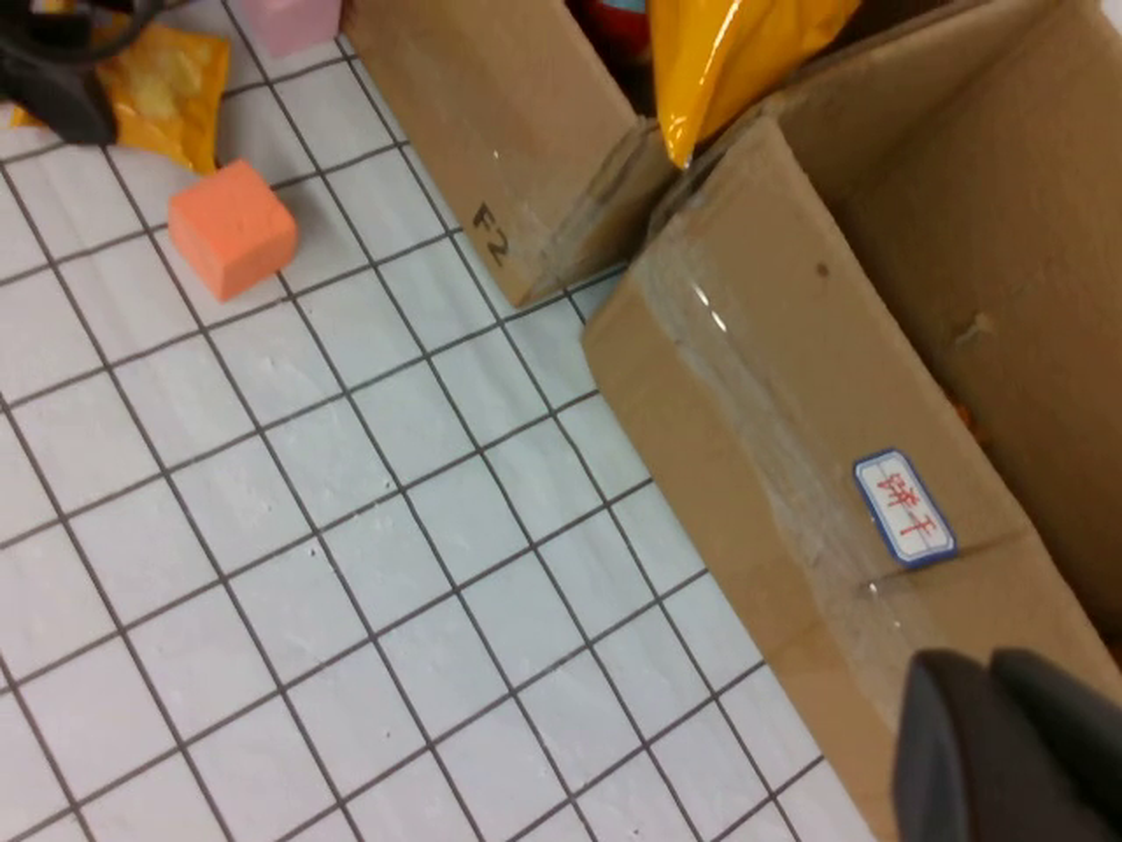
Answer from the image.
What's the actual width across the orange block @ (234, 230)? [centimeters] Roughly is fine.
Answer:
4 cm.
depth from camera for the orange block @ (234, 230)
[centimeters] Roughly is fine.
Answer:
41 cm.
